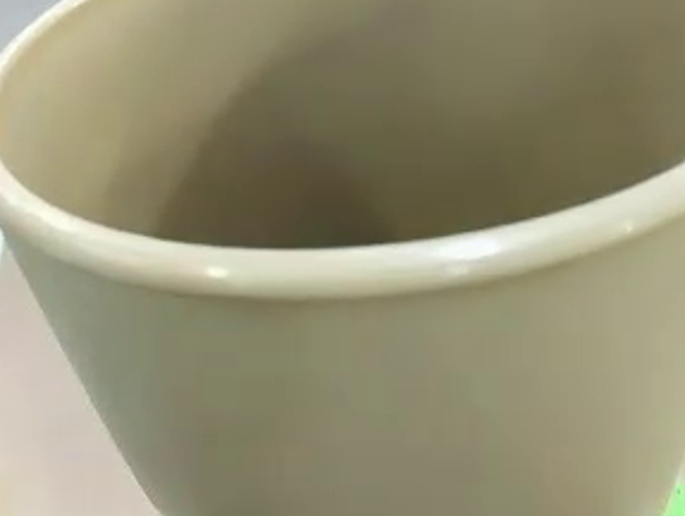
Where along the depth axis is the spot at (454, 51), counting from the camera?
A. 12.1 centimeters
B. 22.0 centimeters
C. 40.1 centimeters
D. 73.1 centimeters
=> A.
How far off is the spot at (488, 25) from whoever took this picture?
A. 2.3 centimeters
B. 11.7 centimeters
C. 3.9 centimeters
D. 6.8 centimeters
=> B.
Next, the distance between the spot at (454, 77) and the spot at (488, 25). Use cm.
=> 1.0 centimeters
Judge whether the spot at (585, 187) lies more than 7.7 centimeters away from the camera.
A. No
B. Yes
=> B.
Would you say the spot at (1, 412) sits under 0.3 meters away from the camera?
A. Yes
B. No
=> B.
